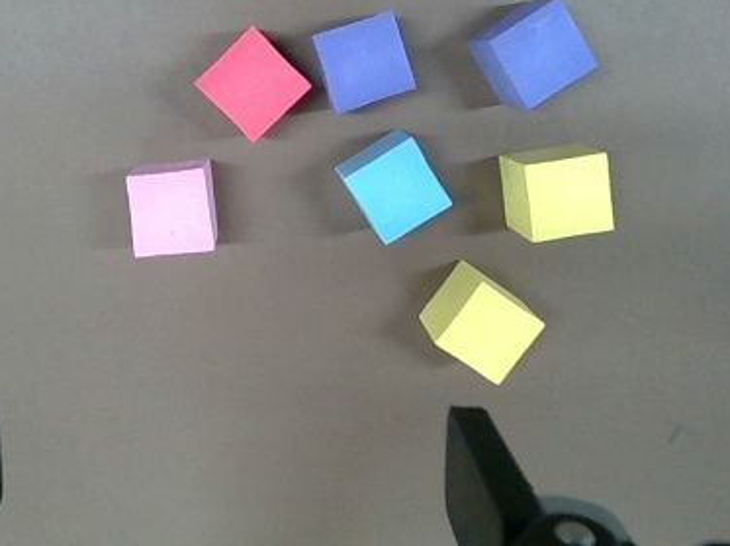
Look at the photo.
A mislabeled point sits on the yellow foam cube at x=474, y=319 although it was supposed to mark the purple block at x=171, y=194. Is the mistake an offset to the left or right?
right

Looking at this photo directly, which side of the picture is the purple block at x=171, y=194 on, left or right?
left

